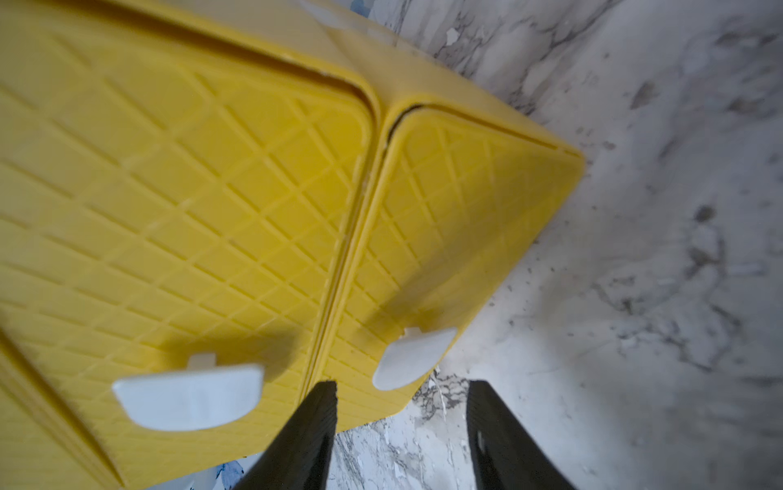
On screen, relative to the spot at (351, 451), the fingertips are higher.
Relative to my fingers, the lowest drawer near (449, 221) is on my right.
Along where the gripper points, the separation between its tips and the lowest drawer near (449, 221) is 0.01m.
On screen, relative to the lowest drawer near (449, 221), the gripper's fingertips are lower.
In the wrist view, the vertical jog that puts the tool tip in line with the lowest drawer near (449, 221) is 0.06m up.
